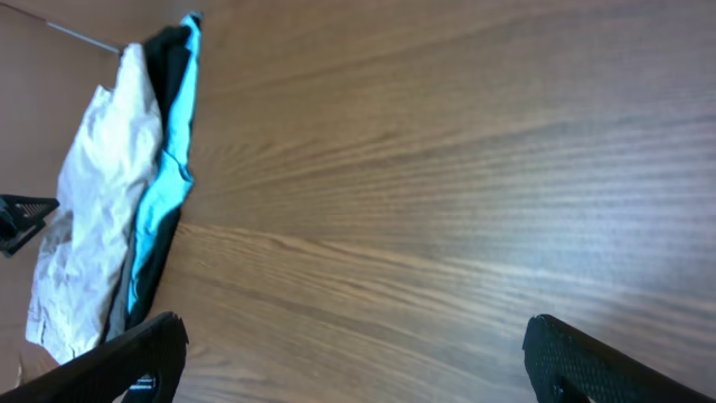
the point at (519, 150) to the point at (210, 311) dist (cm): 43.0
more remote of the point at (660, 74) and the point at (210, 311): point at (210, 311)
camera range to the point at (519, 150) (cm): 30.4
distance from the point at (699, 133) to the point at (468, 264) (cm): 18.1
3D distance between the point at (433, 128) and the point at (442, 378) (cm): 22.6
